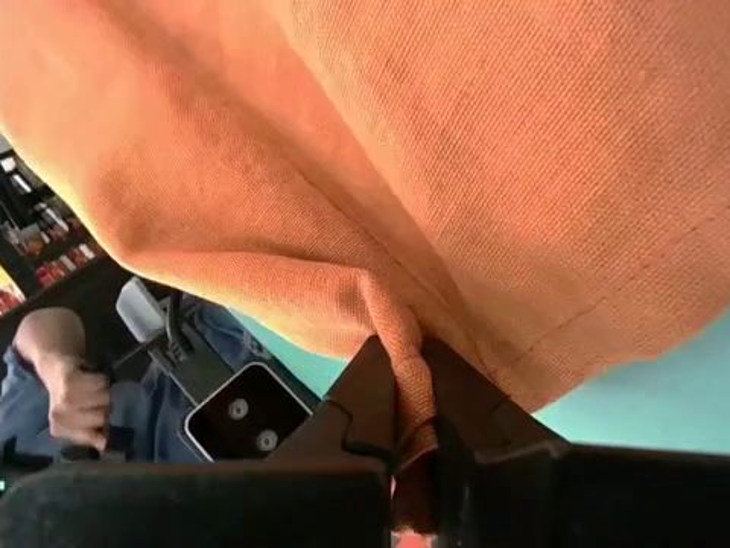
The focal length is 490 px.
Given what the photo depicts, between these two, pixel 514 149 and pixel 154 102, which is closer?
pixel 514 149

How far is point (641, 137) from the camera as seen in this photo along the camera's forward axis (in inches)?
3.02

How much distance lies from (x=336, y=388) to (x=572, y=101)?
5.9 centimetres

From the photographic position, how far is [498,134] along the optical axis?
9.0 cm

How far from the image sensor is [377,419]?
0.07m

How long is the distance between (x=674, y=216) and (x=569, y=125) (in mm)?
22

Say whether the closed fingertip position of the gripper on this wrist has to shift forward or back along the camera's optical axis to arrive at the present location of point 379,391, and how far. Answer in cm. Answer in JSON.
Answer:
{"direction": "back", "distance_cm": 3.2}

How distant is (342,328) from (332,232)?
0.079 ft

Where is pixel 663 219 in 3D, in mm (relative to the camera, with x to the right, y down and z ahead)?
(47, -9, 79)

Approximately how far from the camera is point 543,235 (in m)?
0.09

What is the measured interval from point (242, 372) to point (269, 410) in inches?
0.85

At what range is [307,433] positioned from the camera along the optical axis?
0.209 feet

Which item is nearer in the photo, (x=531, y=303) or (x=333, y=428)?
(x=333, y=428)

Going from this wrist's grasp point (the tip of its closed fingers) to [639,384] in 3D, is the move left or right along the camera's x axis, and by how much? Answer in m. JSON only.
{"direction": "right", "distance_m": 0.049}

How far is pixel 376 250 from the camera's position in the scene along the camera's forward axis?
117 millimetres

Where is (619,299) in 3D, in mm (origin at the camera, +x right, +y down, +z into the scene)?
(45, 5, 89)

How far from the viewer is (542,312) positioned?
10.0 cm

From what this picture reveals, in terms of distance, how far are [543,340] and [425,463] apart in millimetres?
38

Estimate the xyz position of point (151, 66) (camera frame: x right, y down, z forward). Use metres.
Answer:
(-0.058, -0.056, 0.130)

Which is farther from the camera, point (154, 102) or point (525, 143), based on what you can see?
point (154, 102)

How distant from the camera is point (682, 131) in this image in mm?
74

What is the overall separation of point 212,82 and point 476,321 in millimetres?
92

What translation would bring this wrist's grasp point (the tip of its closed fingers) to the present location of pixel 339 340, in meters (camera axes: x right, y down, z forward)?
(-0.011, -0.004, 0.004)

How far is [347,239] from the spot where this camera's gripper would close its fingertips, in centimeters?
3.0

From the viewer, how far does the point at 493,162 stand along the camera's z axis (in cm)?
9.2

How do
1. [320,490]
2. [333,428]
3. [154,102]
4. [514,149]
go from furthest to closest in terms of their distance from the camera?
[154,102] > [514,149] > [333,428] > [320,490]

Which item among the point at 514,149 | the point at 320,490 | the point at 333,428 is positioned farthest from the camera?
the point at 514,149
